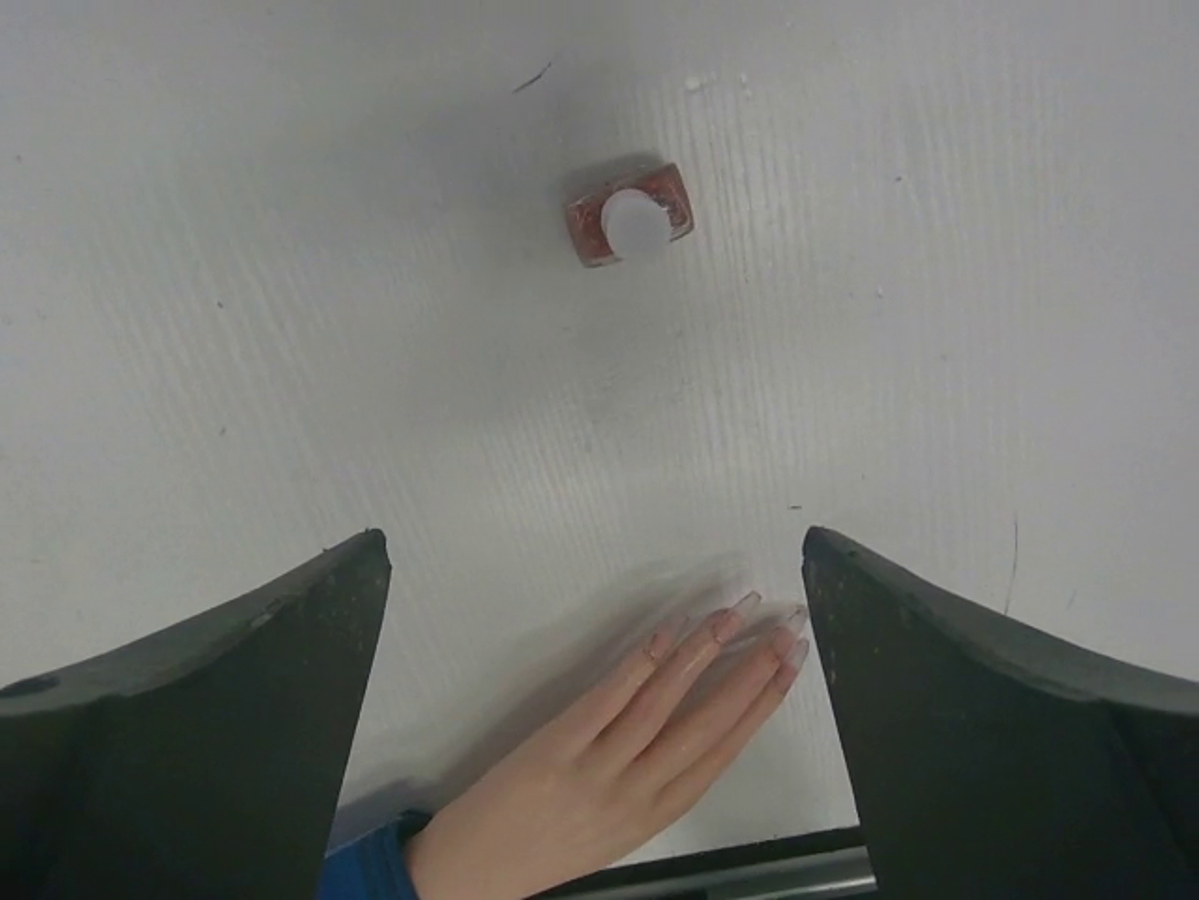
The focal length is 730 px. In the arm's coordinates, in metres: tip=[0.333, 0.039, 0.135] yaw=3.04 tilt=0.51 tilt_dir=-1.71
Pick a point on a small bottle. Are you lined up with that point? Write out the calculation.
Small bottle: pixel (639, 210)
Going straight down, the gripper lands at: (591, 388)
Offset right in the image: about 0.013 m
Offset up in the image: about 0.062 m
Image right, in the arm's axes = (cos(yaw), sin(yaw)) = (cos(3.04), sin(3.04)) = (-0.995, 0.101)
Image up, in the arm's axes = (-sin(yaw), cos(yaw)) = (-0.101, -0.995)
Move = offset right * image right + offset up * image up = 0.013 * (-0.995, 0.101) + 0.062 * (-0.101, -0.995) = (-0.019, -0.060) m
New position = tip + move = (0.333, 0.039) + (-0.019, -0.060) = (0.314, -0.021) m
Length of the move = sqrt((-0.019)^2 + (-0.060)^2) = 0.063 m
Lined up (within 0.02 m)? 0.063 >= 0.02, so no
